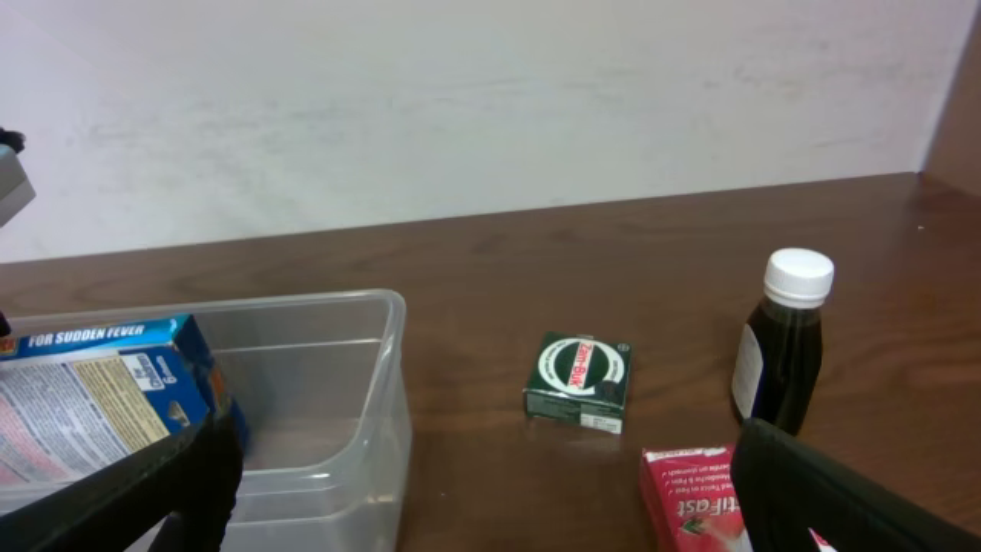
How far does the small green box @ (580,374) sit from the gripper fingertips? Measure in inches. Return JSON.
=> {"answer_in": 9.3}
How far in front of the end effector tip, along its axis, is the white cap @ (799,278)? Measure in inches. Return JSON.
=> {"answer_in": 6.0}
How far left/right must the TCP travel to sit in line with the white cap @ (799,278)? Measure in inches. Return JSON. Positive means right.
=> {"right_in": 6.1}
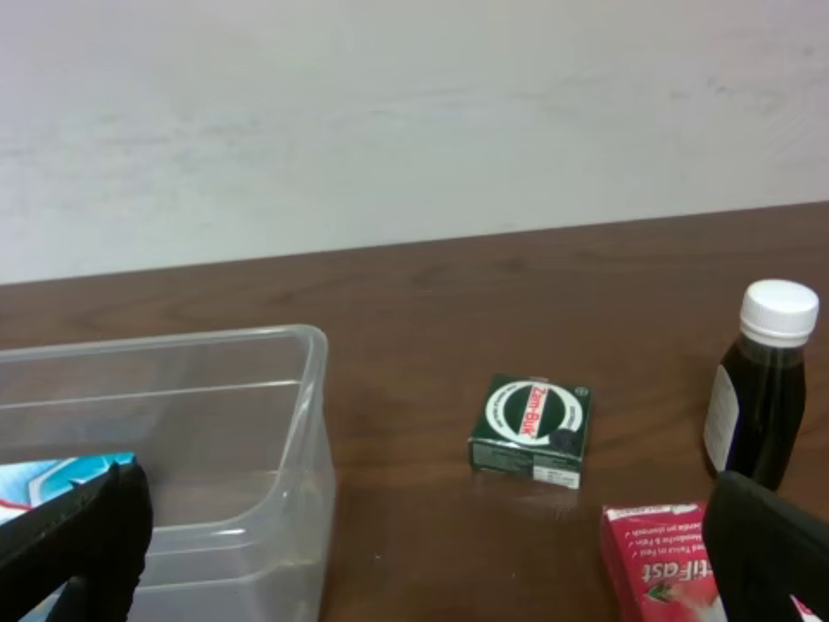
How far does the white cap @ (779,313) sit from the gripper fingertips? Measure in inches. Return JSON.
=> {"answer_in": 8.7}
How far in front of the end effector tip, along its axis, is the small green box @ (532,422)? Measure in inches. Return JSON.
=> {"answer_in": 7.6}
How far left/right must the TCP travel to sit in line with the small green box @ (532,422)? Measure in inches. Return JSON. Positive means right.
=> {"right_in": 2.3}
